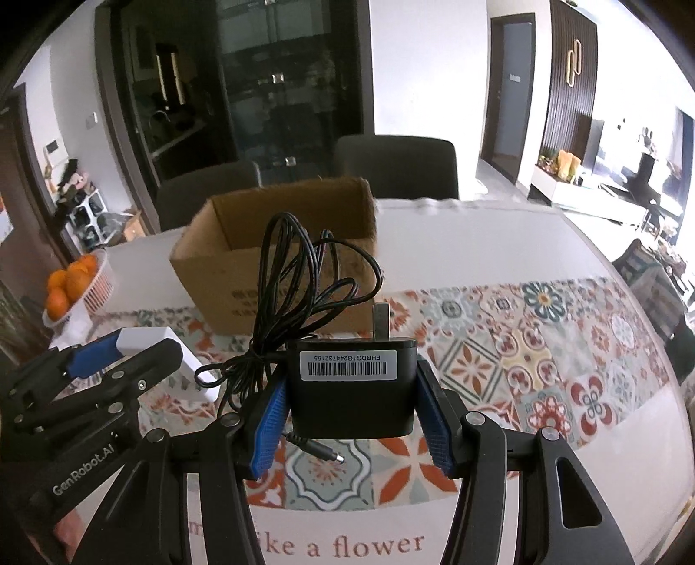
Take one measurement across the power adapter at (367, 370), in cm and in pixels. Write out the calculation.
True size ≈ 5.0 cm
Edge pixels: (287, 373), (416, 369)
Apparent size = √((416 - 287)² + (373 - 369)²) = 129 px
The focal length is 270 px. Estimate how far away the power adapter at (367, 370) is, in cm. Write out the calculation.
Depth = focal length · true size / apparent size = 270 · 5.0 / 129 = 10.5 cm
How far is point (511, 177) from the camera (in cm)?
250.7
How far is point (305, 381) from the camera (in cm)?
9.8
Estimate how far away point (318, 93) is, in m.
1.078
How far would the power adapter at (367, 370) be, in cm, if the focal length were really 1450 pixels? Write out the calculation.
Depth = focal length · true size / apparent size = 1450 · 5.0 / 129 = 56.2 cm
